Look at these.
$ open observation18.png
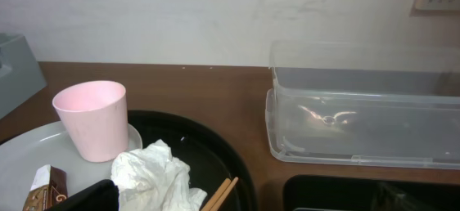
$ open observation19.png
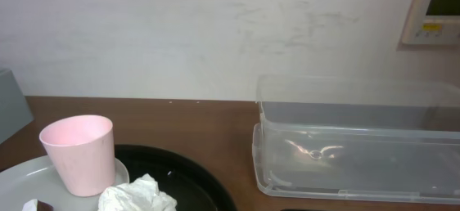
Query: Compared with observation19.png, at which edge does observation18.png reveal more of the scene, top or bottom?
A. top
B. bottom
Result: B
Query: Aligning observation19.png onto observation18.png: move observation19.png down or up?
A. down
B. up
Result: B
